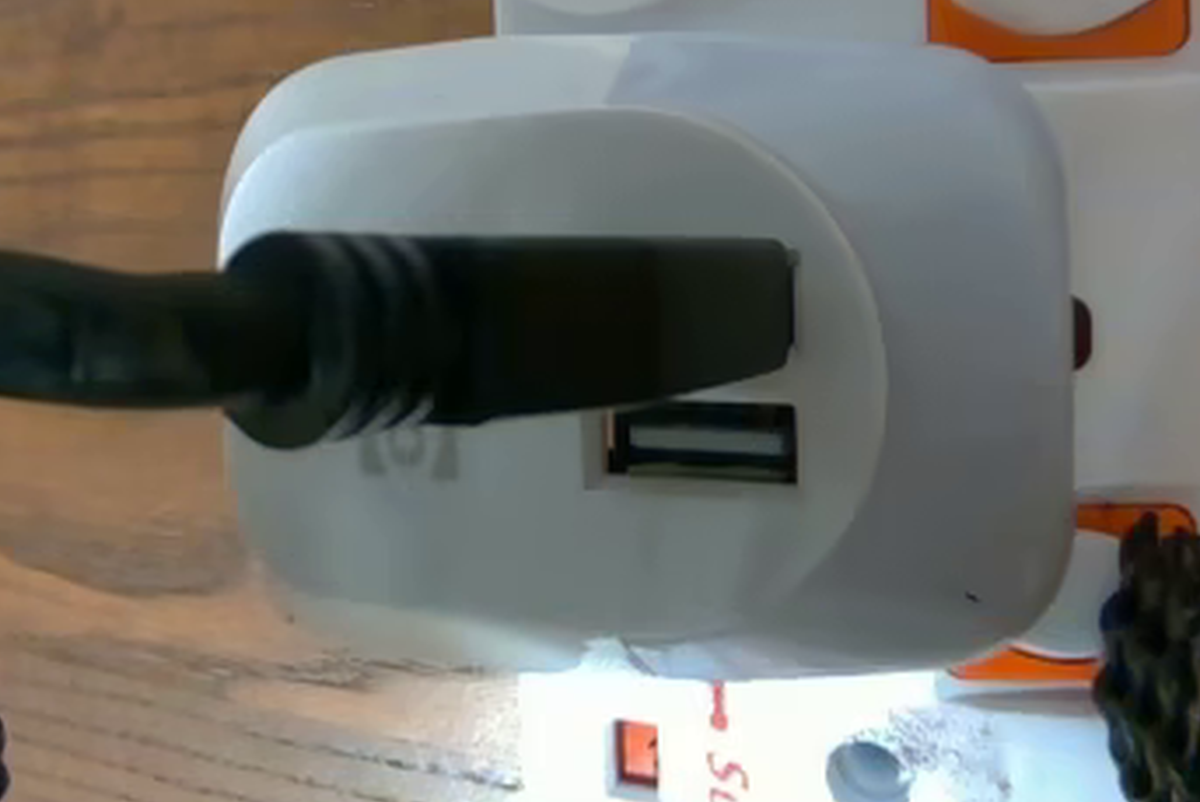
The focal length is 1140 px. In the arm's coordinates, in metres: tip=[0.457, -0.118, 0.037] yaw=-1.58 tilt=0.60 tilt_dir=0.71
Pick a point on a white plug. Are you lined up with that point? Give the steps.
White plug: pixel (491, 544)
Going straight down, the gripper lands at: (505, 692)
Offset right in the picture: about 0.004 m
Offset up in the picture: about 0.015 m
Picture right, in the arm's axes = (cos(yaw), sin(yaw)) = (cos(-1.58), sin(-1.58)) = (-0.009, -1.000)
Picture up, in the arm's axes = (-sin(yaw), cos(yaw)) = (1.000, -0.009)
Move = offset right * picture right + offset up * picture up = 0.004 * (-0.009, -1.000) + 0.015 * (1.000, -0.009) = (0.015, -0.004) m
New position = tip + move = (0.457, -0.118) + (0.015, -0.004) = (0.472, -0.122) m
Distance to move = sqrt(0.015^2 + (-0.004)^2) = 0.016 m
Lined up (within 0.02 m)? 0.016 < 0.02, so yes
